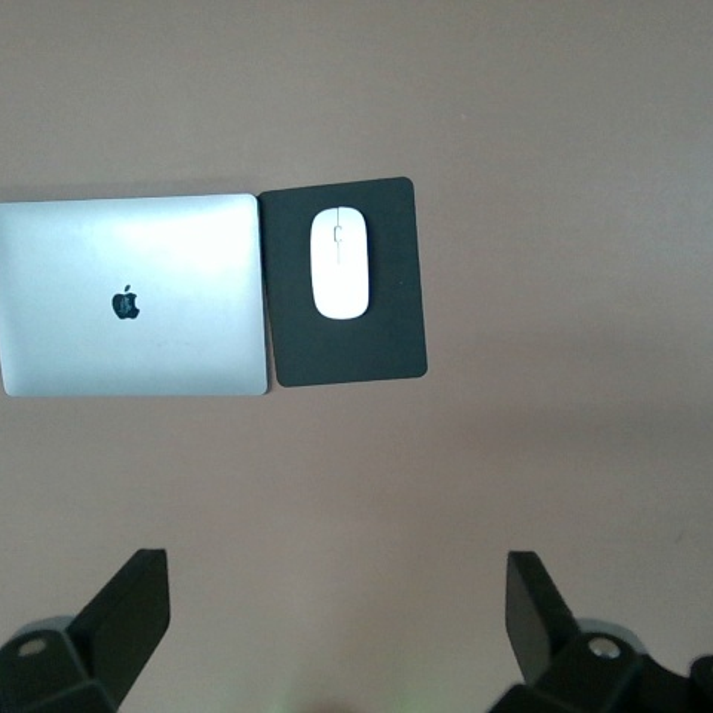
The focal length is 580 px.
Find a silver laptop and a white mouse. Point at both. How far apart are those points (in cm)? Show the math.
Silver laptop: at (128, 296), depth: about 61.4 cm
White mouse: at (340, 238), depth: about 58.3 cm
Difference across the image: about 23.6 cm
Depth difference = 61.4 - 58.3 = 3.1 cm
Total distance = sqrt(difference across the image^2 + depth difference^2) = sqrt(23.6^2 + 3.1^2) = 23.8 cm
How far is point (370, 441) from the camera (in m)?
0.635
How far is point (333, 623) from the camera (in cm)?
67.5
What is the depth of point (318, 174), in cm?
59.1
